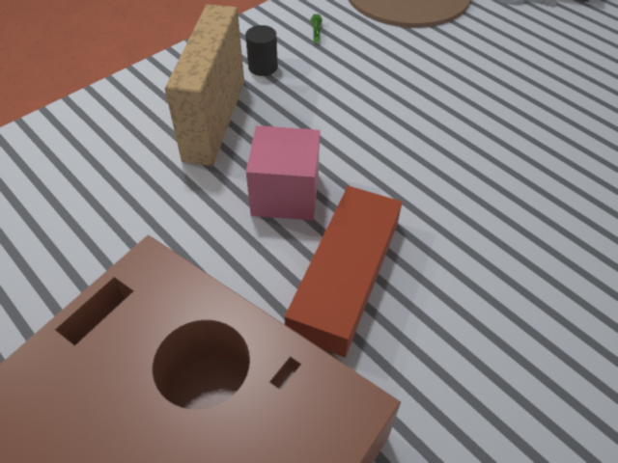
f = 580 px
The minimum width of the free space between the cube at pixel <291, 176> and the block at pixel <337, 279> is 0.013m.
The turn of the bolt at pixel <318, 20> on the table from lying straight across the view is 90°.
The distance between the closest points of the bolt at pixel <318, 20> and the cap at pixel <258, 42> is 0.034m.
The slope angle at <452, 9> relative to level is 1°.
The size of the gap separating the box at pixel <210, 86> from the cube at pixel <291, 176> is 0.027m.
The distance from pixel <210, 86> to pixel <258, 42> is 0.078m.
